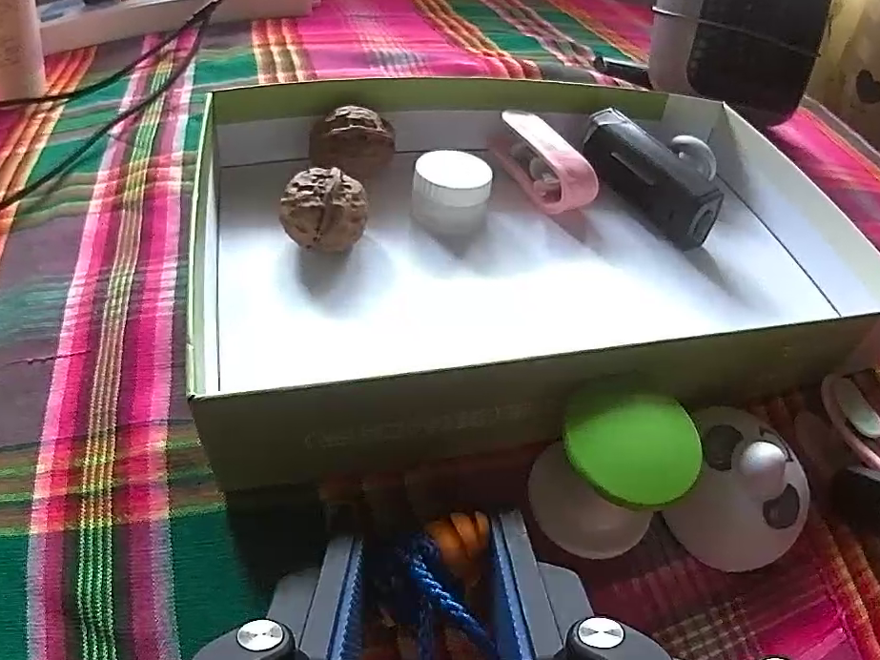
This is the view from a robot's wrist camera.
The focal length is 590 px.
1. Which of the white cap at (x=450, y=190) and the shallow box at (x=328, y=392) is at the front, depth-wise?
the shallow box
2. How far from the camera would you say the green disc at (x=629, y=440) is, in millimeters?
120 mm
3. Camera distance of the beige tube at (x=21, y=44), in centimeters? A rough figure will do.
23 cm
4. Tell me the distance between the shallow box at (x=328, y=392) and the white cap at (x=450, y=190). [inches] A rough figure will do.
4 in
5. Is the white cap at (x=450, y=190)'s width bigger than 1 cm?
yes
